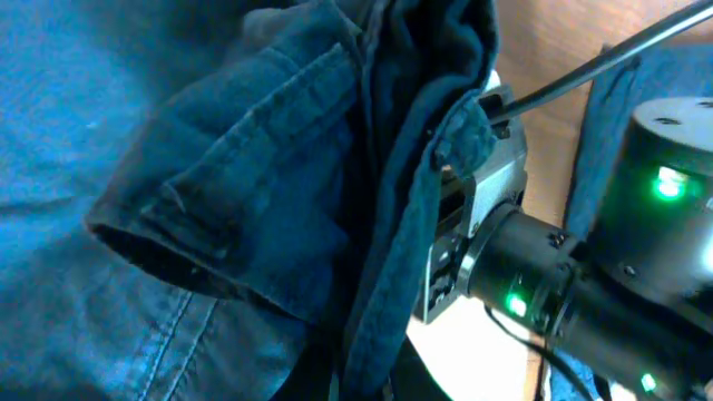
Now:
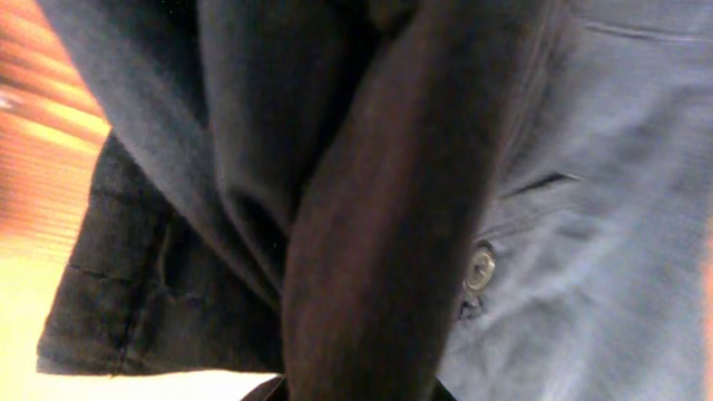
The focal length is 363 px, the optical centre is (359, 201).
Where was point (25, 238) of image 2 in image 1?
out of view
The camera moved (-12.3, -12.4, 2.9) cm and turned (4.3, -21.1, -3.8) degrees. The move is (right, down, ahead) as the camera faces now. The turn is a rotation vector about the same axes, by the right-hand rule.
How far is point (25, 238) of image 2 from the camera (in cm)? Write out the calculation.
In image 1: out of view, so can't triangulate
Depth by eye ≈ 18.0 cm
